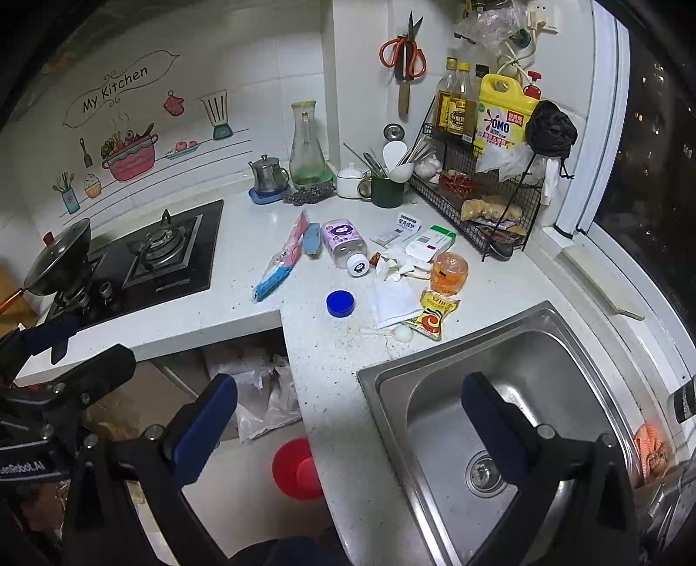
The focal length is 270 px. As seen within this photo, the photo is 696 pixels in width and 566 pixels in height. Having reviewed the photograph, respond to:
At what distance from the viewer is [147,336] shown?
0.365 m

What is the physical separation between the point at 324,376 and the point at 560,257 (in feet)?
1.677

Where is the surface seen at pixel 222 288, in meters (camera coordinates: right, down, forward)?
(-0.233, -0.016, 0.442)

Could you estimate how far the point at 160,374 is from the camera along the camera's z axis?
18.67 inches

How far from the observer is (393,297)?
1.311 ft

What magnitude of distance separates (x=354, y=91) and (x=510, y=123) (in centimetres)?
37.9

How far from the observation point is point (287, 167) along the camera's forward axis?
0.692 metres

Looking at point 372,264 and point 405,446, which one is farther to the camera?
point 372,264

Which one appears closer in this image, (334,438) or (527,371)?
(334,438)

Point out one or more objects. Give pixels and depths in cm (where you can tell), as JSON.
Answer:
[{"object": "blue cap", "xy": [340, 303], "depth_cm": 39.1}, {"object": "trash", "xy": [392, 283], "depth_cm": 42.5}, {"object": "sink", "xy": [436, 426]}, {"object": "wire rack", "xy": [483, 205]}, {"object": "flat packet", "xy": [281, 264], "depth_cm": 44.7}, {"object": "stove", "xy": [144, 266], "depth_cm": 44.6}]

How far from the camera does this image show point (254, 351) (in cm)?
73.1

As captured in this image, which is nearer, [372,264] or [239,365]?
[372,264]

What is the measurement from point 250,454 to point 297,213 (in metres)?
0.941

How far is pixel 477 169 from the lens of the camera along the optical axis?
1.315 feet

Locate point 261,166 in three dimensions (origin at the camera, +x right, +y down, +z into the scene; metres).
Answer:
(-0.231, -0.343, 0.598)

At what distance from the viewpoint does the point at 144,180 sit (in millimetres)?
571

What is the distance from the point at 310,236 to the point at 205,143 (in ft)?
1.590

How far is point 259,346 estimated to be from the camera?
0.751 meters
